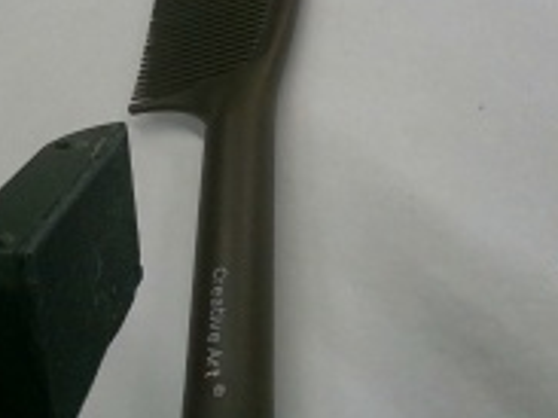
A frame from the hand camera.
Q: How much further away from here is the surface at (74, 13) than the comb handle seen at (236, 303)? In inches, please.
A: 3.6 inches
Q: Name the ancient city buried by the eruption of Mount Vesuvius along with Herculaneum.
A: Pompeii
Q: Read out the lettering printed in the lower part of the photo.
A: Creative Art
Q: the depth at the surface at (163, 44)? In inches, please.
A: 8.1 inches
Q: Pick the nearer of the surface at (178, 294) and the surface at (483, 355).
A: The surface at (483, 355)
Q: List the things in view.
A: A dark brown comb, a dark green-black gripper finger and a whitish surface are in view.
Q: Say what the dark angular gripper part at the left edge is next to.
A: It is next to a brown comb.
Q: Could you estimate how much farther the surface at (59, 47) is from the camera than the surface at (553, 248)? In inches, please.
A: 3.1 inches
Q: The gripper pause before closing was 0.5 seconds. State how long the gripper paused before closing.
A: 0.5 seconds
